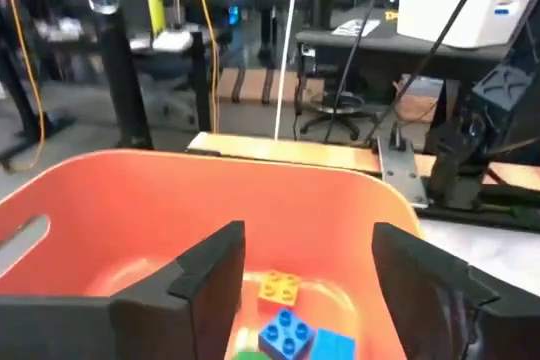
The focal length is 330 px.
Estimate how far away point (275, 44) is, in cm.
336.9
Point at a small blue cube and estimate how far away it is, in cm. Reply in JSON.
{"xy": [333, 346], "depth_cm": 22.3}
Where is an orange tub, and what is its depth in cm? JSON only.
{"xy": [131, 204], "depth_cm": 28.7}
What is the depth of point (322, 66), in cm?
73.7
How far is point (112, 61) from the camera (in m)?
1.39
